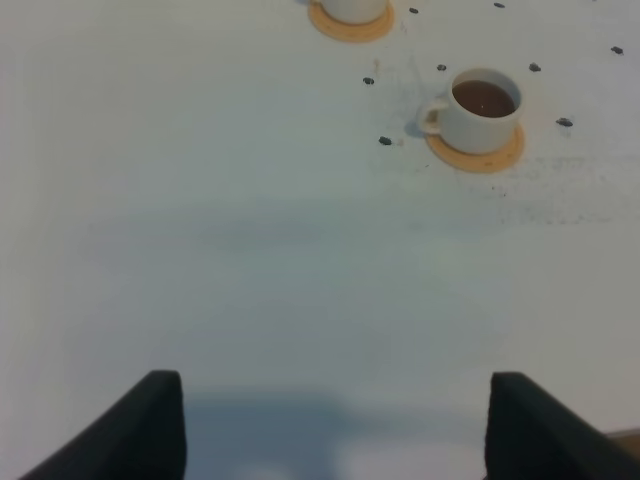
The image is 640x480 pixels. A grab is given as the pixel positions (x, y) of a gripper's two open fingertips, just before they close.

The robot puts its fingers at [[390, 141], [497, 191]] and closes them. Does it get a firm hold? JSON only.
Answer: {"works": false, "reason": "misses"}

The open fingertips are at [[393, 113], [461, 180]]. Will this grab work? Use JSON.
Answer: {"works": false, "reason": "slips"}

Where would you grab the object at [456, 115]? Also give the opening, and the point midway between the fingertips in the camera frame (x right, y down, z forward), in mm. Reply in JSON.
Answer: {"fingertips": [[426, 97], [527, 146]], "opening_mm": 79, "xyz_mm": [111, -82, 433]}

